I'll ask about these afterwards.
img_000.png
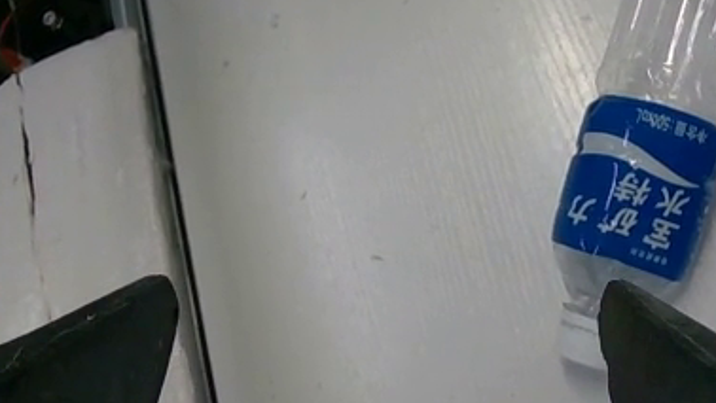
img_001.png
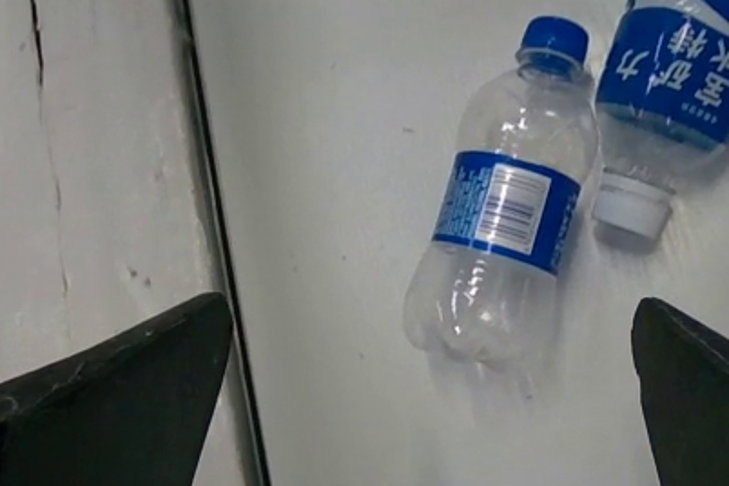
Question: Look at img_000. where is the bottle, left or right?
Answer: right

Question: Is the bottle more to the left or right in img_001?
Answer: right

